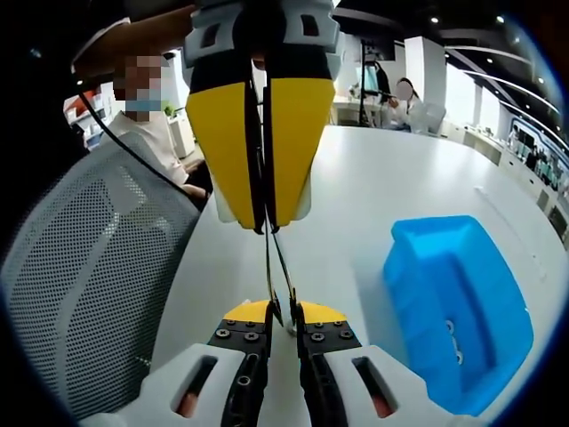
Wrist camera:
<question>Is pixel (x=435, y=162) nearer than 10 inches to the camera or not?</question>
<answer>No.</answer>
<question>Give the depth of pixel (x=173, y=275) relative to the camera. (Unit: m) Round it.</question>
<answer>0.19</answer>
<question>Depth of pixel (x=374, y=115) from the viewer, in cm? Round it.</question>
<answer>180</answer>
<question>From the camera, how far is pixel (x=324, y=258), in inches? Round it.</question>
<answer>7</answer>
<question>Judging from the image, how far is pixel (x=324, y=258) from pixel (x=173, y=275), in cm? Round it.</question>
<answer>17</answer>
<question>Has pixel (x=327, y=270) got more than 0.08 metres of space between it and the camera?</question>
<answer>Yes.</answer>
